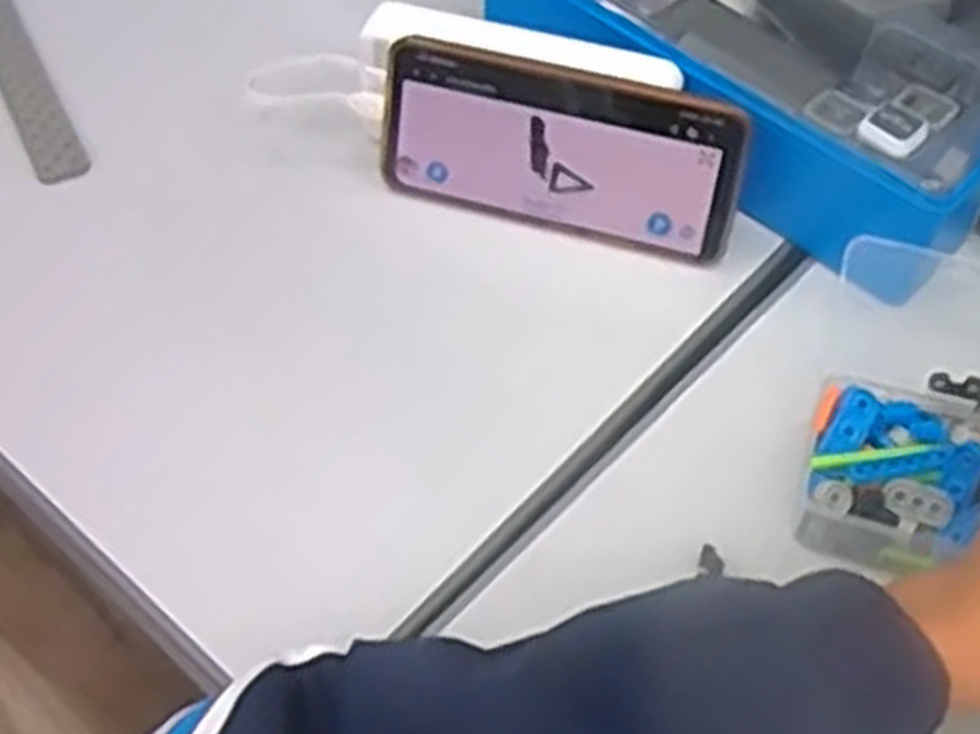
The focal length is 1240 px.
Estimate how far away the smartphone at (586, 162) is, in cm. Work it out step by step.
Edge pixels: (383, 101), (740, 188)
Physical size across the view ≈ 16.4 cm
Size in the image = √((740 − 383)² + (188 − 101)²) = 367 px
Depth = focal length × physical size / size in the image = 1240 × 16.4 / 367 = 55.4 cm
